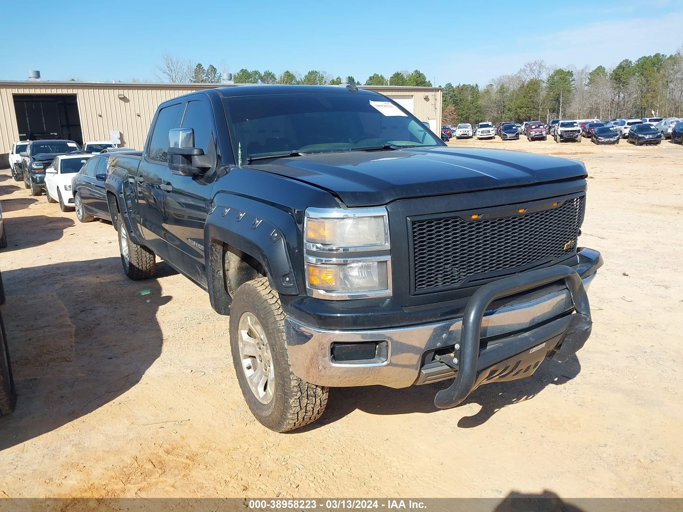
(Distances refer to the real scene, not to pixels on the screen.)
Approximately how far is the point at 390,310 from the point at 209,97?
2.50 meters

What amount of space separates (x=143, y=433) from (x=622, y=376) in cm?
340

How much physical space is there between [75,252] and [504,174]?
8.26 m

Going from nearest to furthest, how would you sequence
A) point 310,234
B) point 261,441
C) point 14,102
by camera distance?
point 310,234 → point 261,441 → point 14,102

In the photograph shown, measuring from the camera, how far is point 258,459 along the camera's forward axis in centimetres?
318

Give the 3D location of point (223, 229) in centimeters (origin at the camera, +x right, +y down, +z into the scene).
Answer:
(-74, -16, 345)

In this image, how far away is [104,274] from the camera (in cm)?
757

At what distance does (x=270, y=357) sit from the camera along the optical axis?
10.6 feet

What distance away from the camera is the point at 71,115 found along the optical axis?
40.9 meters

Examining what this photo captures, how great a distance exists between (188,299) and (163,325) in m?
0.83

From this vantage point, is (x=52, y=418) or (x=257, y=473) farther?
(x=52, y=418)

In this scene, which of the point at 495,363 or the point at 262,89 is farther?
the point at 262,89

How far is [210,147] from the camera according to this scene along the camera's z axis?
4.02 meters

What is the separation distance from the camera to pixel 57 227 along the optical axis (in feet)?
39.9

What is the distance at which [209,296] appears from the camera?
4.23 metres

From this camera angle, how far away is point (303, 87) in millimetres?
4559

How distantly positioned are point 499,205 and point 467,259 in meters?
0.33

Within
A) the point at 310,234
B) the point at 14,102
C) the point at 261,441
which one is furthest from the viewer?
the point at 14,102

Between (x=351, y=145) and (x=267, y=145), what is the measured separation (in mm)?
632

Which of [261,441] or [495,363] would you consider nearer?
[495,363]

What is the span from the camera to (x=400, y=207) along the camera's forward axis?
8.87ft

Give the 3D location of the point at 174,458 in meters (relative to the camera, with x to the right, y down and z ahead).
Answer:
(-0.98, 1.19, 3.22)

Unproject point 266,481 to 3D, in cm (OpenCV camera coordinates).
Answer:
(-41, 123, 298)
